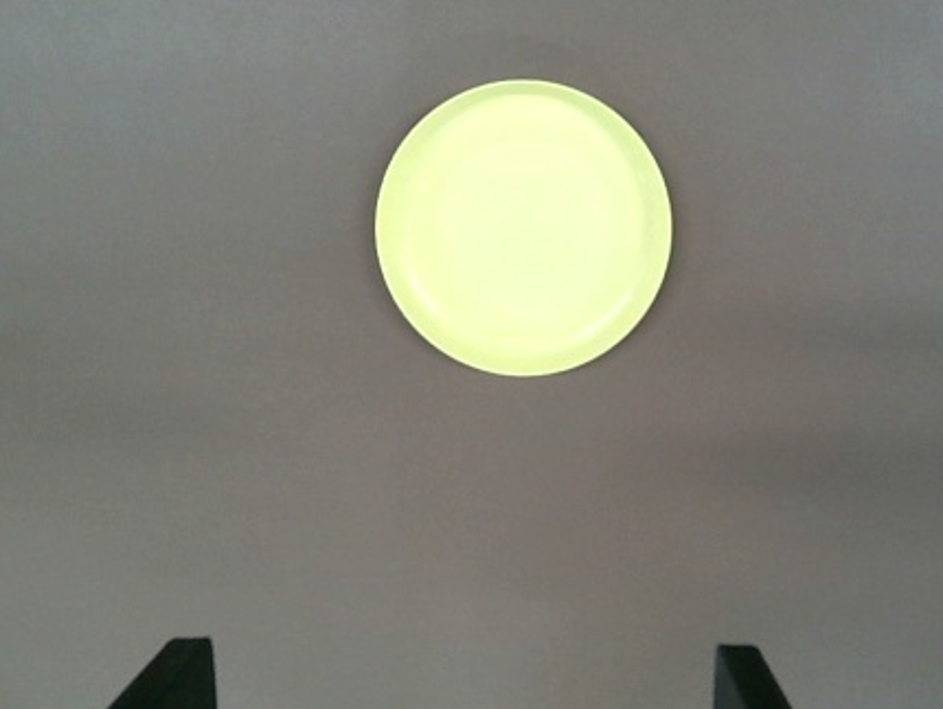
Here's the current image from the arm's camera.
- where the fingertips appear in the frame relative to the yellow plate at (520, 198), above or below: below
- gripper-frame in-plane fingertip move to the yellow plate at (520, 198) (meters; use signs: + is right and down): (0.01, -0.12)
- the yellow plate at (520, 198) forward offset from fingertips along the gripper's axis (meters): 0.39
